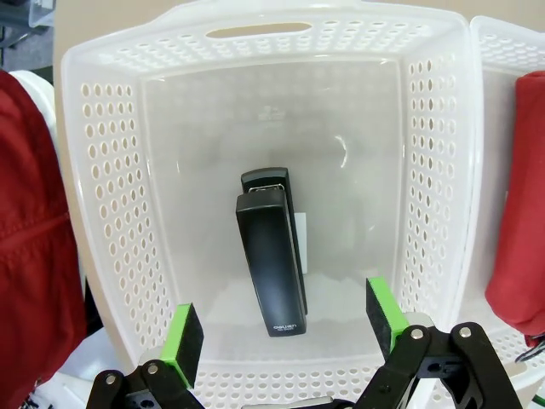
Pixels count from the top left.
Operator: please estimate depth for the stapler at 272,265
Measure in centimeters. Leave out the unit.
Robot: 16.6
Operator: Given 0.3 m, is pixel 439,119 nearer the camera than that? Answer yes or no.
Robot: Yes
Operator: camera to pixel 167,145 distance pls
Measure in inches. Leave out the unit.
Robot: 7.8
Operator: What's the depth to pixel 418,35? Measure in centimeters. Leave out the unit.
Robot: 14.0
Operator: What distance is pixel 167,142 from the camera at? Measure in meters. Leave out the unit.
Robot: 0.199
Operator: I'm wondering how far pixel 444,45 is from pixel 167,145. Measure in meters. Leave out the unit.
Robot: 0.183
